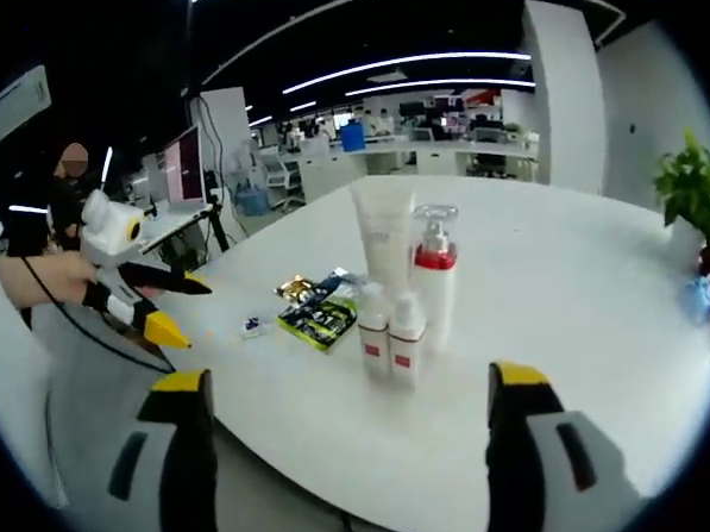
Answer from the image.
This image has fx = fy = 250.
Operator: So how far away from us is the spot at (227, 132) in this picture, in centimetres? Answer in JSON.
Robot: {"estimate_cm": 379.1}
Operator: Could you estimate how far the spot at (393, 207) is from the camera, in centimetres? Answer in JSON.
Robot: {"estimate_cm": 21.6}
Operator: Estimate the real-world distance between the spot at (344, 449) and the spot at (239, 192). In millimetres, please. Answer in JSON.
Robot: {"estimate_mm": 4225}
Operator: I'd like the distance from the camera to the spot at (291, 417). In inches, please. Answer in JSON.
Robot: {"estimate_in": 8.7}
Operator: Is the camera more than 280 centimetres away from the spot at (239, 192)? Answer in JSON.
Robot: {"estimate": true}
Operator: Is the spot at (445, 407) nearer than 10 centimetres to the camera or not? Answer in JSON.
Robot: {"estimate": false}
